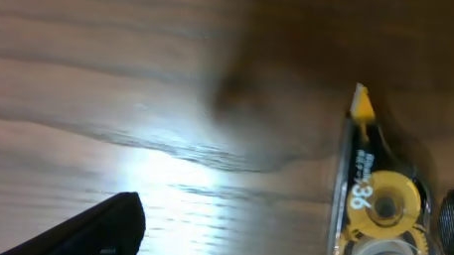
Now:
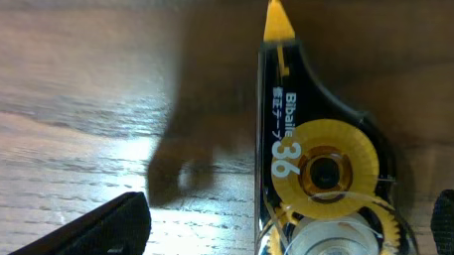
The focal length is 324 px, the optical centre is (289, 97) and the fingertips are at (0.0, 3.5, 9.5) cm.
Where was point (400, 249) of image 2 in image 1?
out of view
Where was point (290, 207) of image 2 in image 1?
[356, 229]
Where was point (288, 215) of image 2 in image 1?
[351, 235]
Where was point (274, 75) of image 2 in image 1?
[358, 141]
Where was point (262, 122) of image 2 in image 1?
[347, 171]
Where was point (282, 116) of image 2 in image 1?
[362, 168]
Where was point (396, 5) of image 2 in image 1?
[434, 95]
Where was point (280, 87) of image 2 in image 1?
[363, 150]
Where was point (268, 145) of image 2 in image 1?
[350, 186]
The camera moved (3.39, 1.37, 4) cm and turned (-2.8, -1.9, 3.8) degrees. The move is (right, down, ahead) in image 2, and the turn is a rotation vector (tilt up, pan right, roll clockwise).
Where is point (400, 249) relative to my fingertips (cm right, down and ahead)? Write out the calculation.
In image 1: out of view, so can't triangulate
Estimated depth ~ 9.0 cm
Right of the camera = (x - centre x) * depth / focal length = (400 - 289) * 9.0 / 324 = 3.1 cm
Down from the camera = (y - centre y) * depth / focal length = (249 - 97) * 9.0 / 324 = 4.2 cm
From the fingertips = (right, down, depth) - fingertips = (3.1, 4.2, 9.0) - (0.0, 3.5, 9.5) = (3.1, 0.7, -0.5) cm
If I closed now, would that point be between the fingertips? maybe
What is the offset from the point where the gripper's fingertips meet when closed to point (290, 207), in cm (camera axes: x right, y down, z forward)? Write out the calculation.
In image 1: (356, 229)
Lens distortion: small
Corrected for the turn = (356, 229) rotated by (2.8, 1.9, -3.8) degrees = (374, 207)
Parallax in x = 374 - 290 = 84 px
Pixels from centre = 374 - 289 = 85 px
Depth = (focal length * move right - pixels from centre * move ahead) / parallax = (324 * 3.39 - 85 * 4) / 84 = (1098.36 - 340) / 84 = 758.36 / 84 = 9.0 cm
Right of the camera = (x - centre x) * depth / focal length = (290 - 289) * 9.0 / 324 = 0.0 cm
Down from the camera = (y - centre y) * depth / focal length = (207 - 97) * 9.0 / 324 = 3.1 cm
From the fingertips = (right, down, depth) - fingertips = (0.0, 3.1, 9.0) - (0.0, 3.5, 9.5) = (0.0, -0.4, -0.5) cm
If I closed now, would that point be between the fingertips? yes
